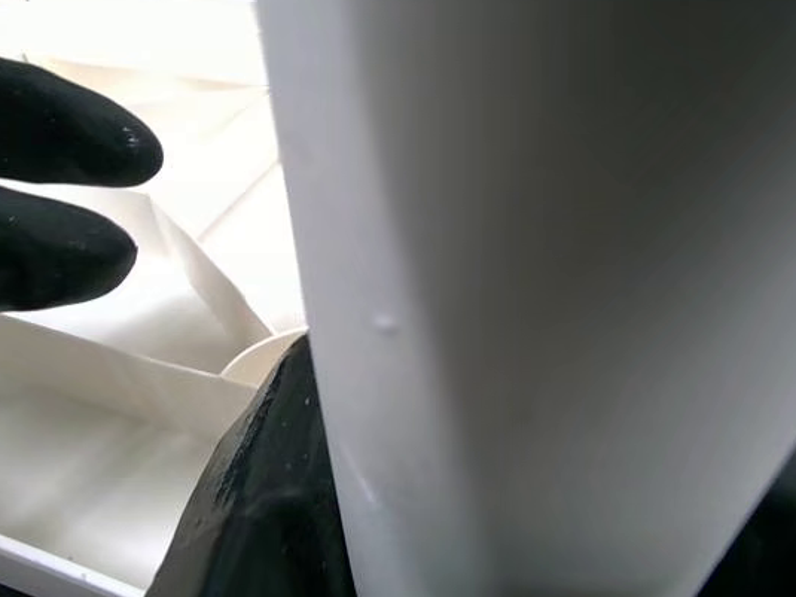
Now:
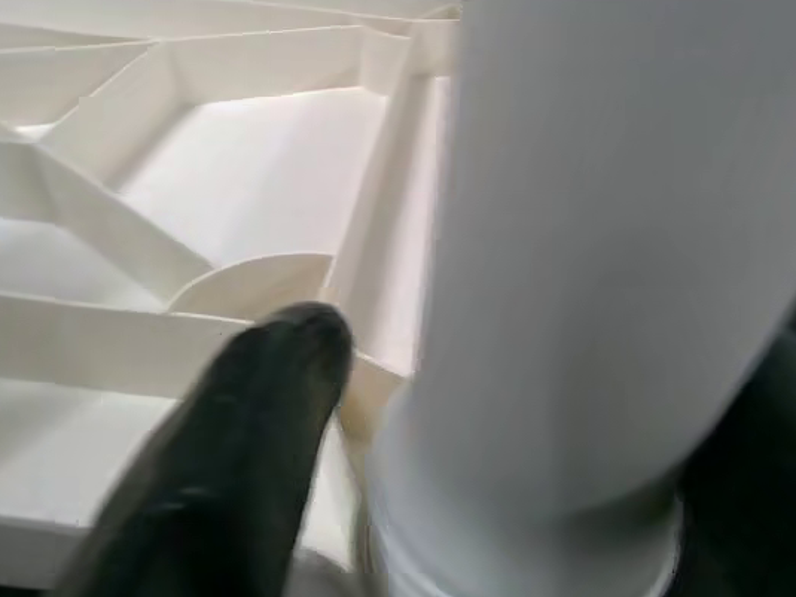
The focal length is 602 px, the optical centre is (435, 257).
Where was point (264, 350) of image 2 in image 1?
on the gripper
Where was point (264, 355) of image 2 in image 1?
on the gripper
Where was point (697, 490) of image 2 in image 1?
on the gripper
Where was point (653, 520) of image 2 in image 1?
on the gripper
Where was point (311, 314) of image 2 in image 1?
on the gripper
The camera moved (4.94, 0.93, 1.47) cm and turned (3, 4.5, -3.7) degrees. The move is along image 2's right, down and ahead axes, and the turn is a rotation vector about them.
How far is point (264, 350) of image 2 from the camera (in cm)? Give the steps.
Match in image 1: it moves with the camera, so can't triangulate
Depth ≈ 7.2 cm
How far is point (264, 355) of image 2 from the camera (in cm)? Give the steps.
Match in image 1: it moves with the camera, so can't triangulate
Depth ≈ 7.1 cm
